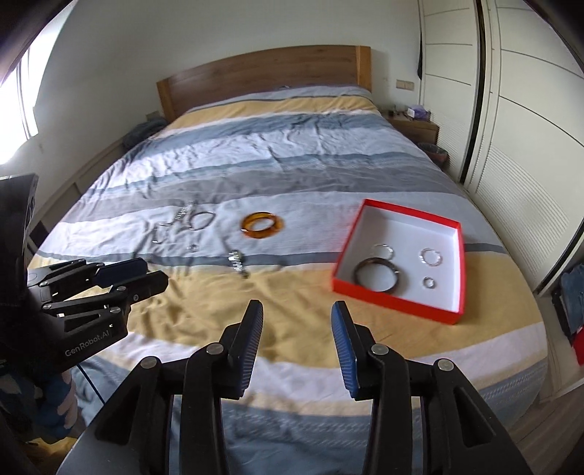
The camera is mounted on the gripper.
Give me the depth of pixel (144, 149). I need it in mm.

1157 mm

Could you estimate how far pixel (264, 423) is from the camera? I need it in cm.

20.5 cm

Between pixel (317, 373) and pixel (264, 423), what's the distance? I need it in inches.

3.6 in

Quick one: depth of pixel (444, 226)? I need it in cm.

37.3 cm

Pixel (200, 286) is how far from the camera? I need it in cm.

36.3 cm

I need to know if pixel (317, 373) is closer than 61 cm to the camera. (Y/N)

Y

